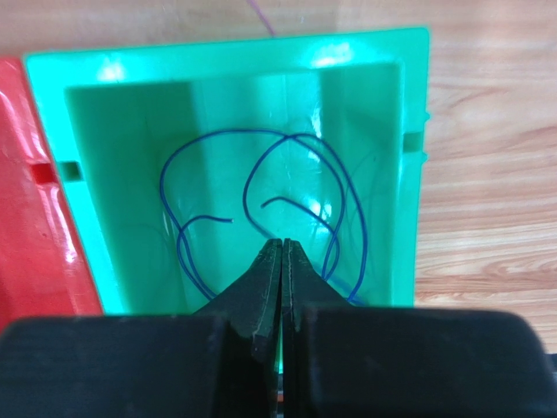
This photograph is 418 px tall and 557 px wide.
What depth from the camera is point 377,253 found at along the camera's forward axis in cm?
15.5

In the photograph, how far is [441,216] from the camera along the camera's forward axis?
224mm

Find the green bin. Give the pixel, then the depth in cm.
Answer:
[220, 48], 10.9 cm

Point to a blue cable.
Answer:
[343,199]

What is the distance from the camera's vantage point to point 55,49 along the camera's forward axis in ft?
0.58

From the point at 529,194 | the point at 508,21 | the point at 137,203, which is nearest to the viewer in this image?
the point at 137,203

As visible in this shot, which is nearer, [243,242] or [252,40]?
[252,40]

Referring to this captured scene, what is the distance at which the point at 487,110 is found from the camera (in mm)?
201

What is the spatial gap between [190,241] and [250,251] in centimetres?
3.6

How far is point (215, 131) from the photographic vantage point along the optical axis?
19.5cm

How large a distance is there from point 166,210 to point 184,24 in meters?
0.10

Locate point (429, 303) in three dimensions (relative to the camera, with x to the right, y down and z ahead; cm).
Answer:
(10.0, 6.3, 24.8)

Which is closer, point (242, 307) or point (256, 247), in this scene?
point (242, 307)

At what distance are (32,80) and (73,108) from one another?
13mm

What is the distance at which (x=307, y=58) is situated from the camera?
11.1 cm

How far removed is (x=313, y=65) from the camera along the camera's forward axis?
112 millimetres

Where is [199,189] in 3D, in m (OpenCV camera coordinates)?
(-0.043, -0.011, 0.206)

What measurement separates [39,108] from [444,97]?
183 mm

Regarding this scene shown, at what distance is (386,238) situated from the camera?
143 mm
